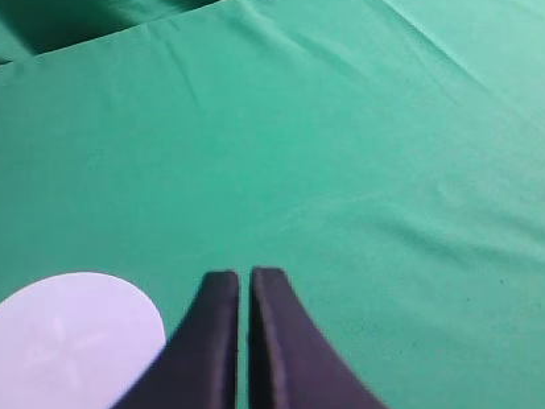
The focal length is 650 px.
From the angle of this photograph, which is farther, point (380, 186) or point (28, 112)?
point (28, 112)

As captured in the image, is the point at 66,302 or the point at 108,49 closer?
the point at 66,302

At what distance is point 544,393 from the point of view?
0.349 m

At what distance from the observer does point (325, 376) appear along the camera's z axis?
85 mm

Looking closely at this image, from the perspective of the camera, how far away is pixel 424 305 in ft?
1.299

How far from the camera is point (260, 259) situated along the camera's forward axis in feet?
1.428

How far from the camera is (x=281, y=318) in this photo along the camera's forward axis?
0.323 ft

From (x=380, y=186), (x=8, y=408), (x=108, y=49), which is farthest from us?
(x=108, y=49)

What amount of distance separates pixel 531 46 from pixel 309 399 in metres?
0.576

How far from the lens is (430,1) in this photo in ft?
2.163

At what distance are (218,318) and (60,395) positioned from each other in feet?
1.001

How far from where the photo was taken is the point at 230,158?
0.514 metres

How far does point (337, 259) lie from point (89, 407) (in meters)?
0.175

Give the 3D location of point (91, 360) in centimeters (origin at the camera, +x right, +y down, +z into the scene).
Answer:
(-10.6, 9.1, 38.3)

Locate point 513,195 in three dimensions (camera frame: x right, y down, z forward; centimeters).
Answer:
(16.4, -0.7, 45.4)

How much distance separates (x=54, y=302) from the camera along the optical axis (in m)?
0.412

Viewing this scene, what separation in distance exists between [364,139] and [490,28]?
20.0 cm
